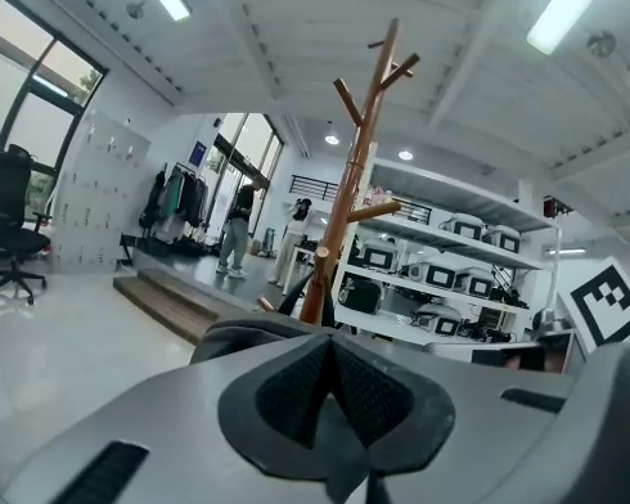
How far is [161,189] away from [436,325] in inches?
160.30

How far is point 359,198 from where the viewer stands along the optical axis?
134.2 cm

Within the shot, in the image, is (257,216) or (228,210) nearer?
(228,210)

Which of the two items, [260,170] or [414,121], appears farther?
[260,170]

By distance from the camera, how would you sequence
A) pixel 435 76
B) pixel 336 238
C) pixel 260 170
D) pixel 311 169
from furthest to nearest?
pixel 311 169, pixel 260 170, pixel 435 76, pixel 336 238

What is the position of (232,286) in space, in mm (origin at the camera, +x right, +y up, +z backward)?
(-1081, -449, -2426)

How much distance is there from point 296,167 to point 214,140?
444.8cm

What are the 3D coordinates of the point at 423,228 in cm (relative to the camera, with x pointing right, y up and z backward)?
(78.1, 16.7, -127.0)

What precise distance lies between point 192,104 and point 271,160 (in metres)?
4.515

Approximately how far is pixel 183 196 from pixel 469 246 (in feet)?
13.198

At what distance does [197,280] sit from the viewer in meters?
2.219

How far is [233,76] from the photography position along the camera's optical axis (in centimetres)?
183.4

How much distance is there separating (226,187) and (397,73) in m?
5.452

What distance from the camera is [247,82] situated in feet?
6.347

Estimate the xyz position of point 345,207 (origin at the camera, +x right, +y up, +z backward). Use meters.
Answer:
(0.047, 0.070, -0.296)

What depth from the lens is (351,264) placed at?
1460 mm

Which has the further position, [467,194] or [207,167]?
[207,167]

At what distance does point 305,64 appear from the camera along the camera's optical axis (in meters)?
1.534

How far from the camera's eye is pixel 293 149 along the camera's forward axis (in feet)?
23.968

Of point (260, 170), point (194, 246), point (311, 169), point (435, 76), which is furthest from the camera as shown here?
point (311, 169)

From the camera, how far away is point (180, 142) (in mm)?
2809

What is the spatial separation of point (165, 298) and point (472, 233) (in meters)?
3.026

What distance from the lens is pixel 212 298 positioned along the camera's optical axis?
2062 millimetres
